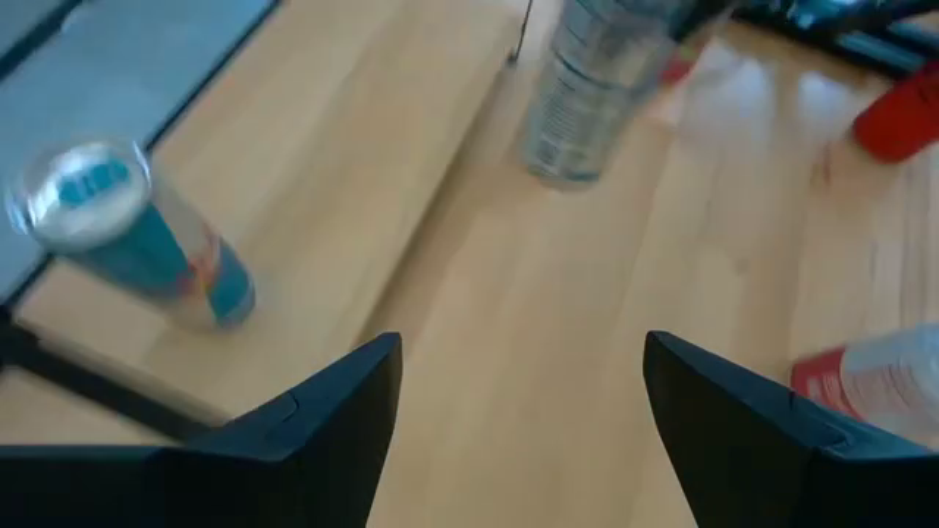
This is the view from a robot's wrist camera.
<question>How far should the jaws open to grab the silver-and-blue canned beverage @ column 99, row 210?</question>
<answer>Around 4.5 cm, I'd say.</answer>
